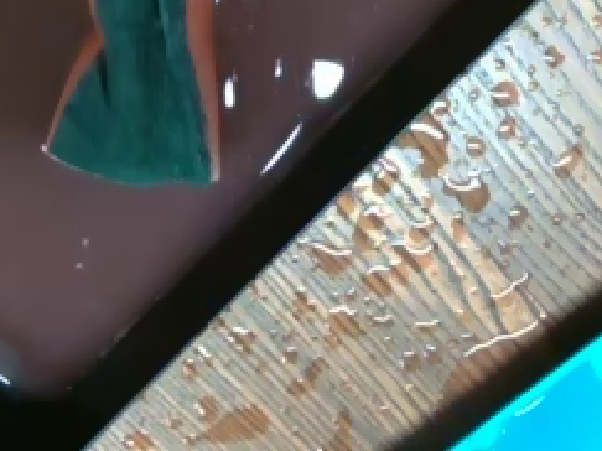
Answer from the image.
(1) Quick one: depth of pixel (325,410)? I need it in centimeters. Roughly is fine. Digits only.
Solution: 30
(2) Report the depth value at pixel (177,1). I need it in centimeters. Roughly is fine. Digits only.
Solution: 22
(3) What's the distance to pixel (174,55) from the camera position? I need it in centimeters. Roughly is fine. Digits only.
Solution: 22
